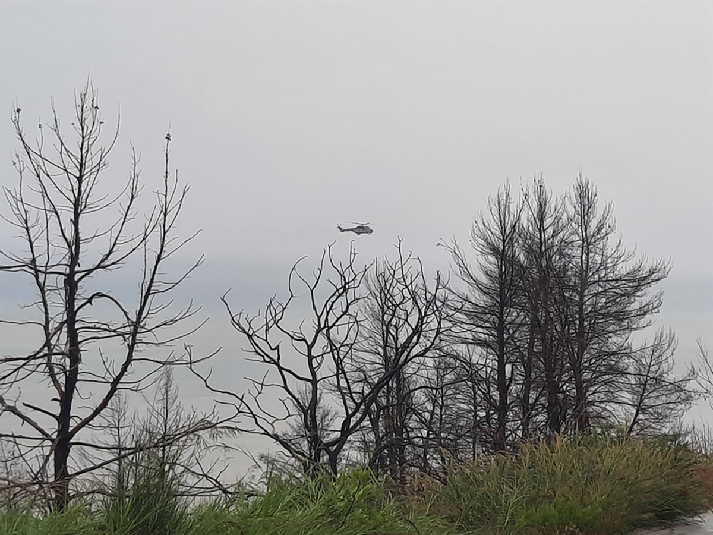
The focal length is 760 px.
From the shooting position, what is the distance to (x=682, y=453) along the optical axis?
796 centimetres

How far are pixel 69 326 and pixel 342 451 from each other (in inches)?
168

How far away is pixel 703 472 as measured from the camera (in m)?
8.08

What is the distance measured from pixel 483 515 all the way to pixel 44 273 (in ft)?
19.8

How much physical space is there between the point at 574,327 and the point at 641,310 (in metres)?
2.56

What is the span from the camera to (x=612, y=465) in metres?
6.75

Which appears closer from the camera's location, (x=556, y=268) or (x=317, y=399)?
(x=317, y=399)

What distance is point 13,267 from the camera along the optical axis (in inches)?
348

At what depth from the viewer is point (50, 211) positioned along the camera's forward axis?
31.0 feet

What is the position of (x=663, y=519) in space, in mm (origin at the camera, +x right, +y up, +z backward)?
(2564, -2102, -6352)

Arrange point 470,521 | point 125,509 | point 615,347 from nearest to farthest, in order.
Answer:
point 125,509 < point 470,521 < point 615,347

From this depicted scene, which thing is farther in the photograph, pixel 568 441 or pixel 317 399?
pixel 317 399

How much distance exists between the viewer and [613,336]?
2317 centimetres

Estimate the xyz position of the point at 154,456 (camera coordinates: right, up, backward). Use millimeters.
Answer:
(-1015, -947, -3814)

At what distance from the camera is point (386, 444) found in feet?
37.1

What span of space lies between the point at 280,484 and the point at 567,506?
88.3 inches

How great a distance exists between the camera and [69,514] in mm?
3779

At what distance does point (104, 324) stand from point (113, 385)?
730 millimetres

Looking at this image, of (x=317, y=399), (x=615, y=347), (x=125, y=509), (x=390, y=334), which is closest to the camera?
(x=125, y=509)

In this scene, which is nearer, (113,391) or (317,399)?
(113,391)

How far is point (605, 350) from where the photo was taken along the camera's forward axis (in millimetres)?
22562

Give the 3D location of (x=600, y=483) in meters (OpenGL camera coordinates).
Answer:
(2.00, -1.77, -6.23)

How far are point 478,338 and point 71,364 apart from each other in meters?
15.9
